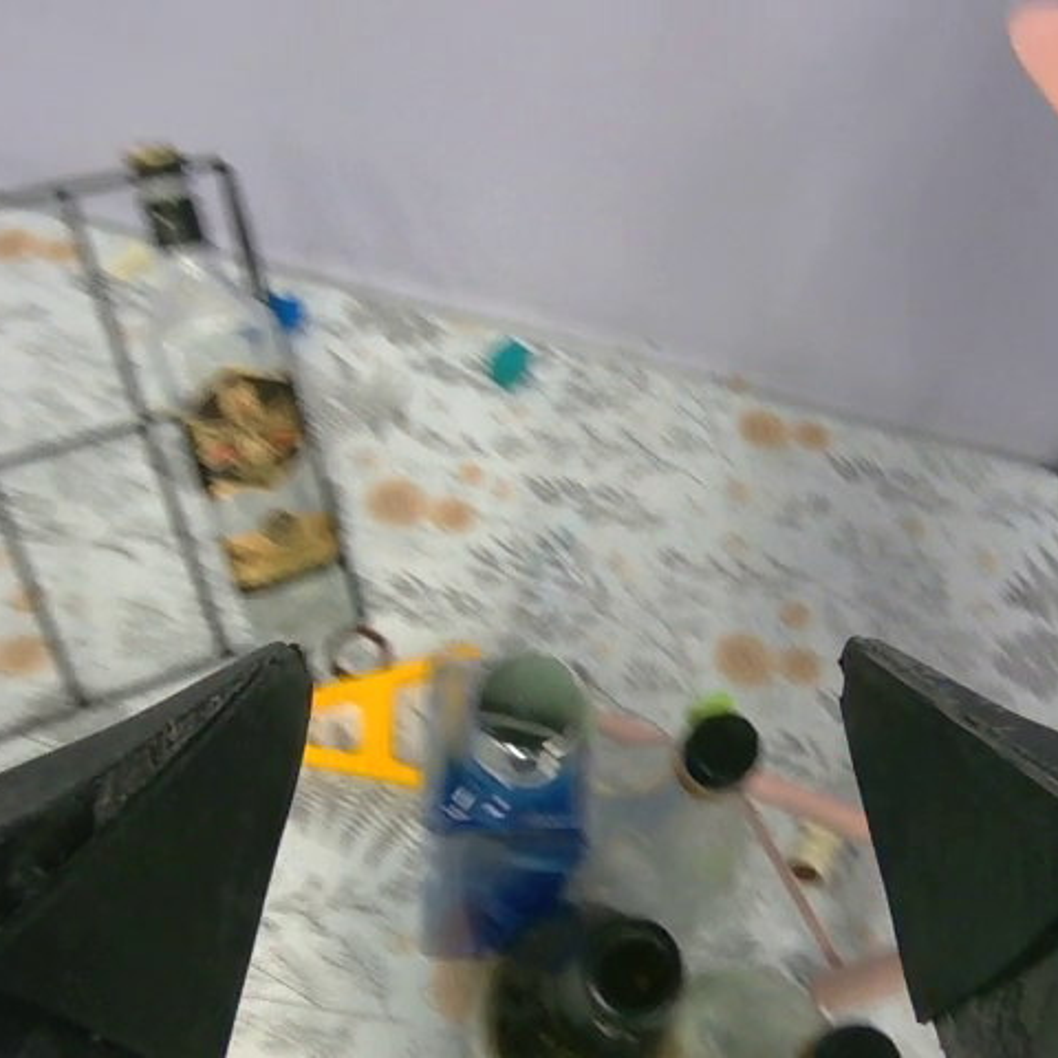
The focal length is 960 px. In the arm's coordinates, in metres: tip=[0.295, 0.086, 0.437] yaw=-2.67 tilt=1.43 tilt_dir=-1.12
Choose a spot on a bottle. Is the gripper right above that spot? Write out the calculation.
Bottle: at (214, 342)
Where the gripper would land: (475, 991)
Gap right in the image ≈ -0.160 m
Gap up in the image ≈ 0.289 m
Image right, in the arm's axes = (cos(yaw), sin(yaw)) = (cos(-2.67), sin(-2.67)) = (-0.891, -0.454)
Image up, in the arm's axes = (-sin(yaw), cos(yaw)) = (0.454, -0.891)
Move = gap right × image right + gap up × image up = -0.160 × (-0.891, -0.454) + 0.289 × (0.454, -0.891) = (0.274, -0.185) m
New position = tip + move = (0.295, 0.086) + (0.274, -0.185) = (0.569, -0.099) m
Length of the move = √(0.274² + (-0.185)²) = 0.331 m
Lined up (within 0.02 m)? 0.331 ≥ 0.02, so no
